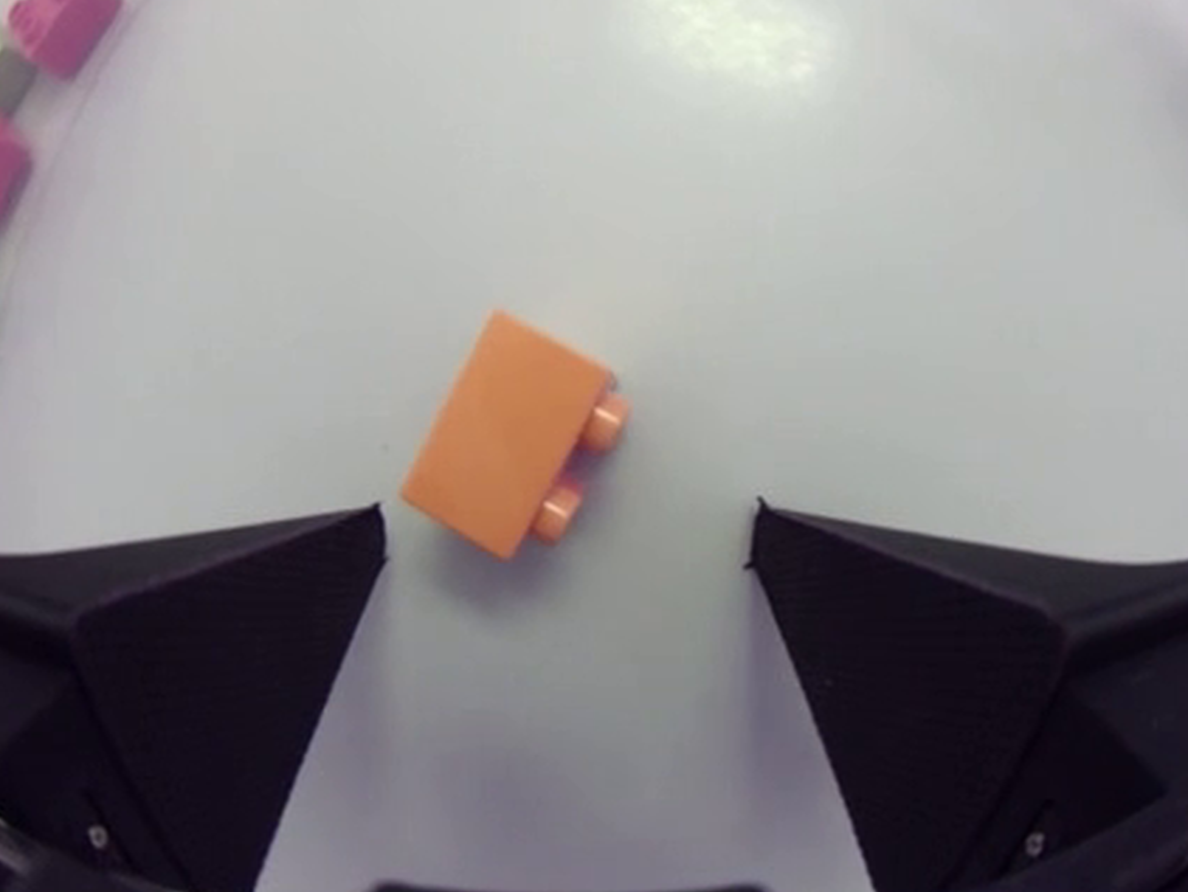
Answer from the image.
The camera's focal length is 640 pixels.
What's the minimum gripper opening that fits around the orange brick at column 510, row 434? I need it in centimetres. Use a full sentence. A grasp on the orange brick at column 510, row 434 requires a jaw opening of about 2.2 cm.
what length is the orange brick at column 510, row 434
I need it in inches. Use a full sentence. The real-world length of the orange brick at column 510, row 434 comes to approximately 1.3 in.
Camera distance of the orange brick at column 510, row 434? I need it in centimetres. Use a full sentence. The camera is separated from the orange brick at column 510, row 434 by 9.2 cm.
